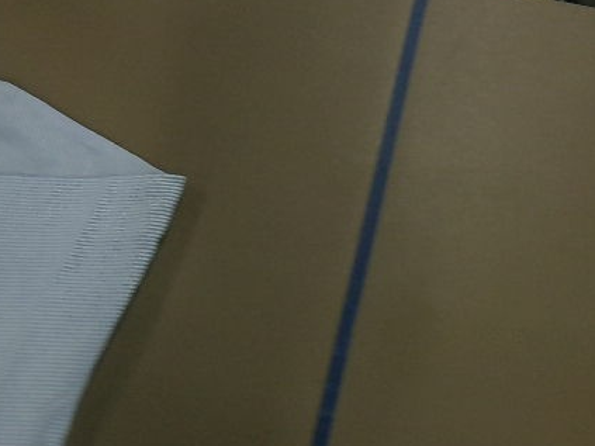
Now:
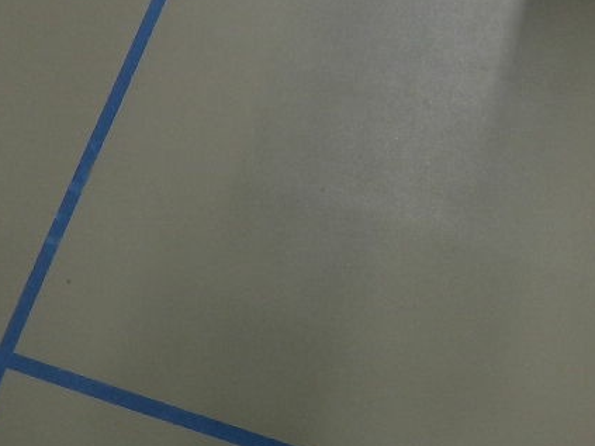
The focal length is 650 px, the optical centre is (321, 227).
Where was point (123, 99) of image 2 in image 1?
[370, 255]
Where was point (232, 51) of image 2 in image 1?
[471, 196]
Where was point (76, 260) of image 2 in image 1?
[355, 433]
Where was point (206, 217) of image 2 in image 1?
[477, 374]
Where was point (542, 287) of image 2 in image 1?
out of view
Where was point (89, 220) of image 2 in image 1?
[360, 388]
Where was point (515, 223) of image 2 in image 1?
out of view
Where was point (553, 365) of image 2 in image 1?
out of view
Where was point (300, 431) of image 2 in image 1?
out of view
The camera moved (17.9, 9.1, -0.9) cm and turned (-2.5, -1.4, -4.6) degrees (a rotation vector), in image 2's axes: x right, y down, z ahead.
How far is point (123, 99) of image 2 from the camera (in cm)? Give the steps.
Same point in image 1: (370, 255)
Lens distortion: small
With the camera's turn undone = (370, 255) rotated by (2.5, 1.4, 4.6) degrees = (385, 231)
Parallax in x = 385 - 123 = 262 px
Pixels from centre = 385 - 321 = 64 px
Depth = (focal length × move right - pixels from centre × move ahead) / parallax = (650 × 17.9 - 64 × (-0.9)) / 262 = (11635 - (-57.6)) / 262 = 11692.6 / 262 = 44.6 cm
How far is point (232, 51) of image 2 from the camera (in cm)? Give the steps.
Same point in image 1: (471, 196)
Lens distortion: small
With the camera's turn undone = (471, 196) rotated by (2.5, 1.4, 4.6) degrees = (491, 180)
Parallax in x = 491 - 232 = 259 px
Pixels from centre = 491 - 321 = 170 px
Depth = (focal length × move right - pixels from centre × move ahead) / parallax = (650 × 17.9 - 170 × (-0.9)) / 259 = (11635 - (-153)) / 259 = 11788 / 259 = 45.5 cm
